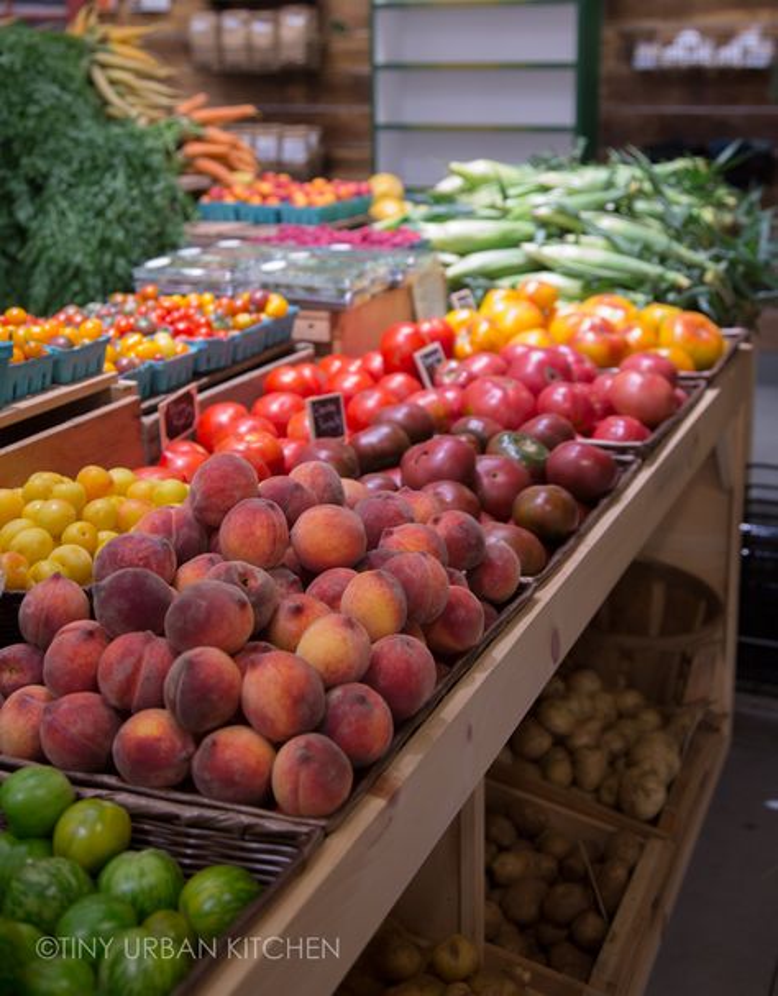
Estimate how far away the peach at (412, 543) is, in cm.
144.2
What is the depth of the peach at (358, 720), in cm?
118.8
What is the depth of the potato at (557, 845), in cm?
228.7
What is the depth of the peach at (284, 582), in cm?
136.8
